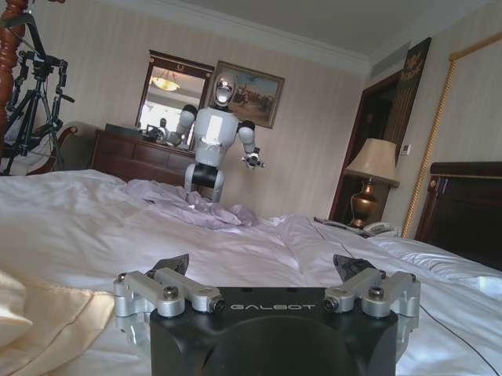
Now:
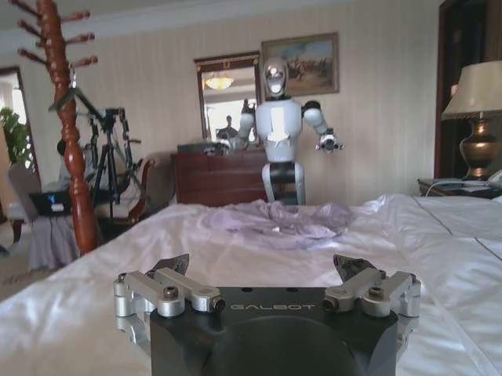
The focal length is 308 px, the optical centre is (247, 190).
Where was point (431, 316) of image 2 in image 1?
[298, 277]
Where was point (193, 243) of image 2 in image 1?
[109, 199]
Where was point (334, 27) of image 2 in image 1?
[283, 73]
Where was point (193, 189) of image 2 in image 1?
[108, 172]
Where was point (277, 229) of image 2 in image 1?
[192, 206]
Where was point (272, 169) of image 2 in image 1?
[196, 170]
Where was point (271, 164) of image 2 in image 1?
[197, 164]
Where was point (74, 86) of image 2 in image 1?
[30, 13]
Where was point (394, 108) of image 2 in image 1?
[311, 157]
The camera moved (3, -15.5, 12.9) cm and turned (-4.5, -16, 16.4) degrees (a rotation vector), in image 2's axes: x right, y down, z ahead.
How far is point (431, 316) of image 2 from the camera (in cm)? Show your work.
Match in image 1: (298, 277)
Lens distortion: small
Corrected for the turn = (298, 277) rotated by (4.5, 16, -16.4) degrees = (412, 227)
Parallax in y = 227 - 316 = -89 px
Pixels from centre = 227 - 190 = 37 px
Depth = (focal length * move down - pixels from centre * move ahead) / parallax = (308 * (-15.5) - 37 * 12.9) / (-89) = (-4774 - 477.3) / (-89) = -5251.3 / (-89) = 59.0 cm
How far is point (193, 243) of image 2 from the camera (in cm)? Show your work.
Match in image 1: (109, 199)
Lens distortion: small
Corrected for the turn = (109, 199) rotated by (4.5, 16, -16.4) degrees = (206, 199)
Parallax in y = 199 - 243 = -44 px
Pixels from centre = 199 - 190 = 9 px
Depth = (focal length * move down - pixels from centre * move ahead) / parallax = (308 * (-15.5) - 9 * 12.9) / (-44) = (-4774 - 116.1) / (-44) = -4890.1 / (-44) = 111.1 cm
